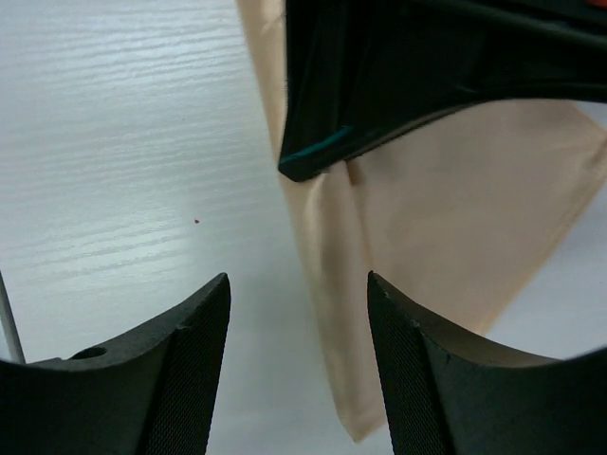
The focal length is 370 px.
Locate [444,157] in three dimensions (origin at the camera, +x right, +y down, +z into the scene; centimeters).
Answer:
(7.4, -3.7, 19.3)

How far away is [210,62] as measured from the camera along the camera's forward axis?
0.552ft

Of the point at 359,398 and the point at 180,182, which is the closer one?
the point at 180,182

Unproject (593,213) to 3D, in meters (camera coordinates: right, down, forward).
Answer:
(0.169, -0.008, 0.213)

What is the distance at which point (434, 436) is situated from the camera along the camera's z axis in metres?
0.07

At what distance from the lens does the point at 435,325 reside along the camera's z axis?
92mm

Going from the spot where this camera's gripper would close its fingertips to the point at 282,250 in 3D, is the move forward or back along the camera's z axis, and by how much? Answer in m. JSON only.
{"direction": "forward", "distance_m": 0.040}

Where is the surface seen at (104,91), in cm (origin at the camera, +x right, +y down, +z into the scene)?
(-8.8, -6.1, 16.4)

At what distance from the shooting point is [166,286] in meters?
0.18

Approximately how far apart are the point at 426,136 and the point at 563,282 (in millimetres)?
125

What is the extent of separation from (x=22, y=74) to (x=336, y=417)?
23.0 centimetres

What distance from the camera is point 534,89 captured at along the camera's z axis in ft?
0.28

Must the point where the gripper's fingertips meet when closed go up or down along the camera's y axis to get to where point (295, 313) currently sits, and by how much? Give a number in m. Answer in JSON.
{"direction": "down", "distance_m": 0.024}

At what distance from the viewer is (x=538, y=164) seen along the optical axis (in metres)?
0.20

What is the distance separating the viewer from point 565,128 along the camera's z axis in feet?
0.66

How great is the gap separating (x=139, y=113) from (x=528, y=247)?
21.7 cm

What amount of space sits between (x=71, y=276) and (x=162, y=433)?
12.9cm

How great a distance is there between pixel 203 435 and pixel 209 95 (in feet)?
0.45

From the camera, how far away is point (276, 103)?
0.18 metres

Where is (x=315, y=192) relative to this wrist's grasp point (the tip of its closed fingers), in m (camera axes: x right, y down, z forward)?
(0.009, -0.038, 0.032)

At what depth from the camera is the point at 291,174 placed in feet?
0.53

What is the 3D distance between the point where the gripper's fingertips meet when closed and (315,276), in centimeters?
4.4

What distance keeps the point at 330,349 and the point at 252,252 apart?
0.224ft

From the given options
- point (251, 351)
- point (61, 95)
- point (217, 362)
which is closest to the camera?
point (217, 362)

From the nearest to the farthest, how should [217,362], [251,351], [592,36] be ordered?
[592,36] < [217,362] < [251,351]

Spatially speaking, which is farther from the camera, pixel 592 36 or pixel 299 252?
pixel 299 252
